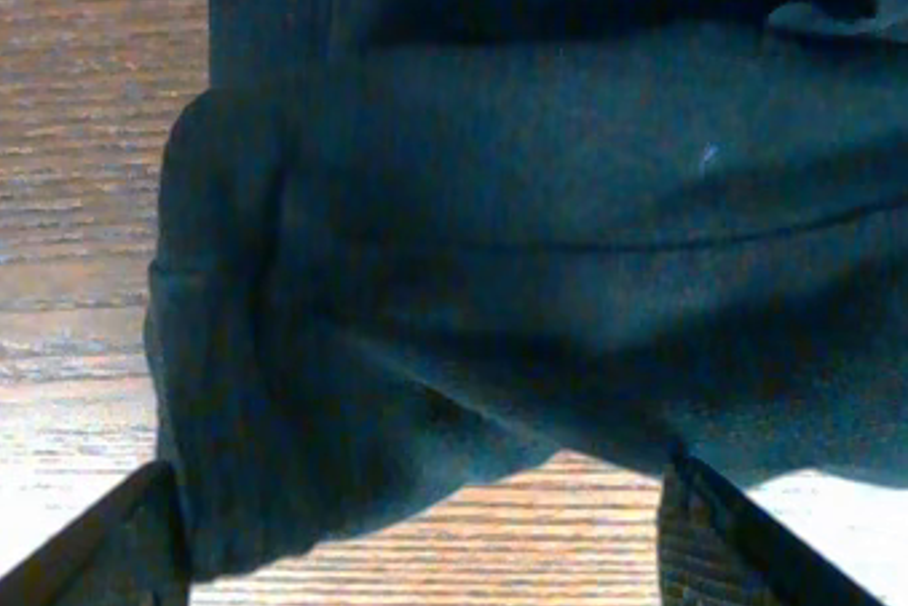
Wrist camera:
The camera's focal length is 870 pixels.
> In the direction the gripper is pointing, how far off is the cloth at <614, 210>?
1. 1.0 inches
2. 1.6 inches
2. 1.6 inches
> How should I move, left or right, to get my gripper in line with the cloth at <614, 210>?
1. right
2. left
1. right
